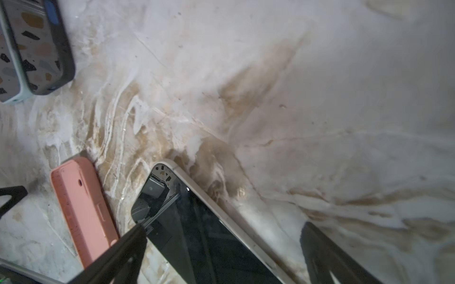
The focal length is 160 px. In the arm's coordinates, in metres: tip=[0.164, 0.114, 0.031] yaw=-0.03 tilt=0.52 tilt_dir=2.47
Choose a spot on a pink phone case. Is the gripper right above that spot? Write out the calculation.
Pink phone case: at (75, 181)
Spot straight below the gripper: (234, 212)
Error right in the image ≈ -0.185 m
Error up in the image ≈ -0.006 m (measured parallel to the ground, though from here the point appears above the landing spot)
Image right, in the arm's axes = (cos(yaw), sin(yaw)) = (cos(-0.03), sin(-0.03)) = (1.000, -0.030)
Image up, in the arm's axes = (-sin(yaw), cos(yaw)) = (0.030, 1.000)
Move = error right * image right + error up * image up = -0.185 * (1.000, -0.030) + (-0.006) * (0.030, 1.000) = (-0.185, 0.000) m
Target = tip + move = (0.164, 0.114) + (-0.185, 0.000) = (-0.021, 0.114) m
Distance to move = sqrt((-0.185)^2 + 0.000^2) = 0.185 m
Lined up (within 0.02 m)? 0.185 >= 0.02, so no
